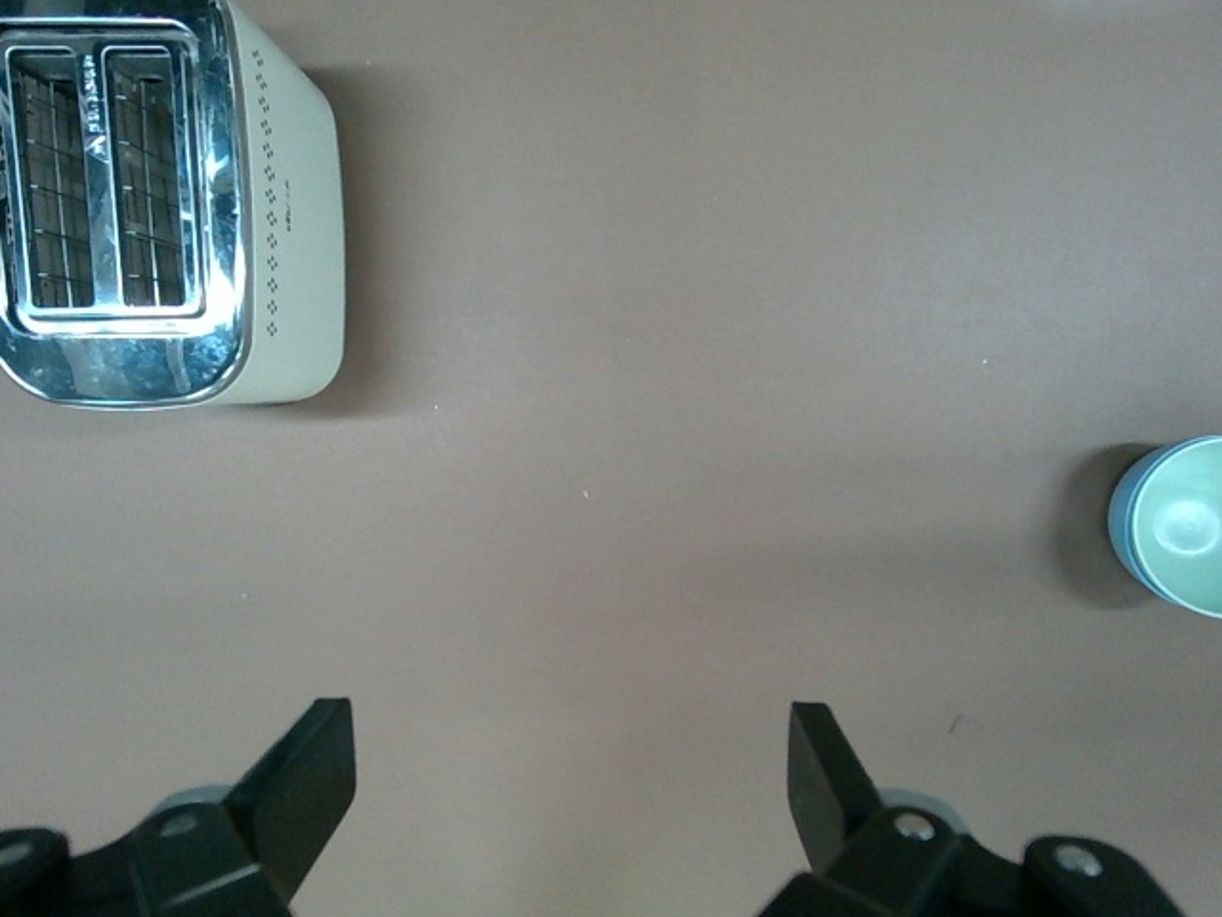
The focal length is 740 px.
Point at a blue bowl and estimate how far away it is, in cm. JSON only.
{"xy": [1165, 516], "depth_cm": 58.3}
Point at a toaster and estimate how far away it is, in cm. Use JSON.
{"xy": [172, 205], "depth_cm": 45.4}
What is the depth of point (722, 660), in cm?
62.3
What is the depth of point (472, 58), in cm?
57.4
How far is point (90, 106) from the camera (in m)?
0.414
